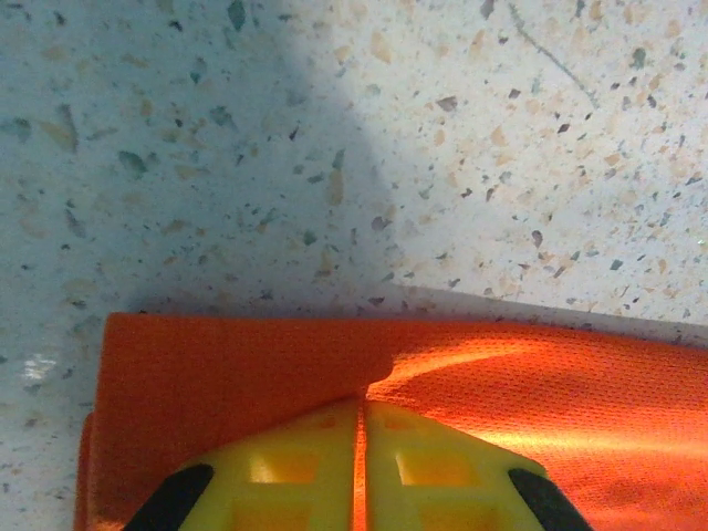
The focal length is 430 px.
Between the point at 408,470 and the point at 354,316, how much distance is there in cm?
2.9

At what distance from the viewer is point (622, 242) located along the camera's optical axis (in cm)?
9.8

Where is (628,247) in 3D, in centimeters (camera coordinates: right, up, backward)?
(6.4, 0.4, -9.9)

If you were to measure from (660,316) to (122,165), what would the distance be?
0.129 meters

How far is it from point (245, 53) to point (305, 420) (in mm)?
61

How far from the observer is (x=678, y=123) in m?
0.089

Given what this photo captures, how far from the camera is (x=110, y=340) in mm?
68

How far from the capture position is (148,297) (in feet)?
0.237

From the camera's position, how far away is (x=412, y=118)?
73 millimetres

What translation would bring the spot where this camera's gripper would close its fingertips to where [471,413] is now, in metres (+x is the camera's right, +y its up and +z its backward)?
(0.025, 0.001, -0.003)

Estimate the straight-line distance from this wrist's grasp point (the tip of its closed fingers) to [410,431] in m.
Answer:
0.022

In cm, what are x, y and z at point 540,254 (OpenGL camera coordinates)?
(4.0, 0.2, -9.2)

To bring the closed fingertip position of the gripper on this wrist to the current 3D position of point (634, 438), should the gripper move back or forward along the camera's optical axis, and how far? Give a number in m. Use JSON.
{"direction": "forward", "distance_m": 0.025}

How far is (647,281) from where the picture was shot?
10.5cm

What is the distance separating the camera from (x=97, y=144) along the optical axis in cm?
6.1

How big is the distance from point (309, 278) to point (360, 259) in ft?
0.033

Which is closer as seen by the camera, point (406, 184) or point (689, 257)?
point (406, 184)

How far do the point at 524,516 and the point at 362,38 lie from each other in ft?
0.229

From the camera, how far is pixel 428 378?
9.0 centimetres

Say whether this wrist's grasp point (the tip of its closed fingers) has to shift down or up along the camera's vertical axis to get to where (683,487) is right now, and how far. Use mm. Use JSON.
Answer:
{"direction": "down", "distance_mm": 40}

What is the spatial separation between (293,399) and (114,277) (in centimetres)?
3.7

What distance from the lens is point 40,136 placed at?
2.32 inches

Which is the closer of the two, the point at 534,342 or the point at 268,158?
the point at 268,158

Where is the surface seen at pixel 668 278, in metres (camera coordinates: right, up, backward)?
(0.079, -0.003, -0.107)
